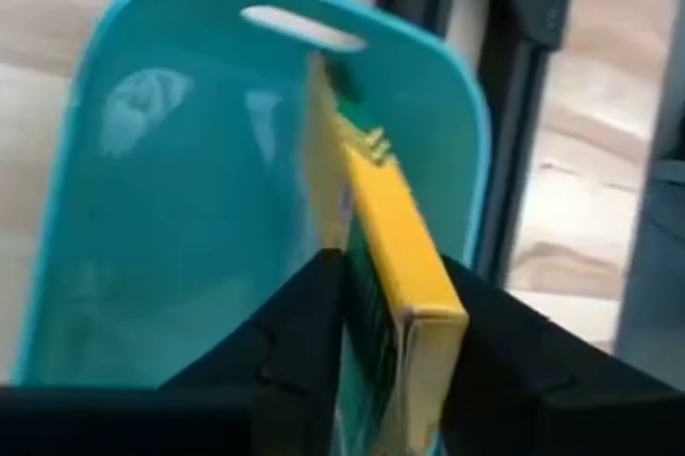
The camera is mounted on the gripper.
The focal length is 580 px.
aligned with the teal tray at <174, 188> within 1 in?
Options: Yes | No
No
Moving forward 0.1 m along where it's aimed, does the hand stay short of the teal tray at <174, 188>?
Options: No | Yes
No
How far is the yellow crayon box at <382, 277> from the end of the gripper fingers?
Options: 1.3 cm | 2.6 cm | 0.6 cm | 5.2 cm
2.6 cm
